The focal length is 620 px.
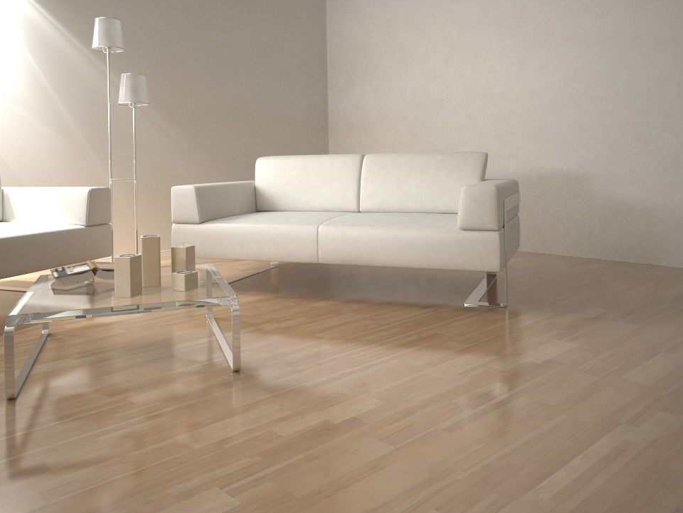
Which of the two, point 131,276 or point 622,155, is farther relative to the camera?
point 622,155

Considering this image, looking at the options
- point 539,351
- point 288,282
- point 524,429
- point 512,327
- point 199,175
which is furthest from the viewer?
point 199,175

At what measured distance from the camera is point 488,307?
2970 millimetres

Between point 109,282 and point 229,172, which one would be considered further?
point 229,172

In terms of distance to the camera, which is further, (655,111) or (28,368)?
(655,111)

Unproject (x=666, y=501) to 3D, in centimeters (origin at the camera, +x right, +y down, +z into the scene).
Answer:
(65, 49, 133)

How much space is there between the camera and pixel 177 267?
2.35 metres

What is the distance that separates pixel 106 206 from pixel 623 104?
130 inches

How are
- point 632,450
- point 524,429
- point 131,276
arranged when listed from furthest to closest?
point 131,276 → point 524,429 → point 632,450

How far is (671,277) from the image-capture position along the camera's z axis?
359 cm

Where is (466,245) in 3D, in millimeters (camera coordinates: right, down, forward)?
(566, -51, 2835)

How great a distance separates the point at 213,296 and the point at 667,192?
309cm

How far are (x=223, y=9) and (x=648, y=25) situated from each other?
332 centimetres

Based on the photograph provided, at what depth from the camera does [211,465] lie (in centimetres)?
151

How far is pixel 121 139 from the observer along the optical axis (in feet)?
15.2

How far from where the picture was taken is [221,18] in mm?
5085

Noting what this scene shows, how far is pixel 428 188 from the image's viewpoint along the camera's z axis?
3.48 m

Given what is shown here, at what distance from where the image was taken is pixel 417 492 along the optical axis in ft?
4.55

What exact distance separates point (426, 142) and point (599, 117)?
149 centimetres

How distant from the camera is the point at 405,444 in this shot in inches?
63.1

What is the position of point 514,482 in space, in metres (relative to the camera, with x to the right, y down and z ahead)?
(0.37, 0.48, 1.42)

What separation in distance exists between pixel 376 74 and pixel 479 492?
465 cm

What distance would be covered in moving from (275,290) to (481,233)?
121 centimetres
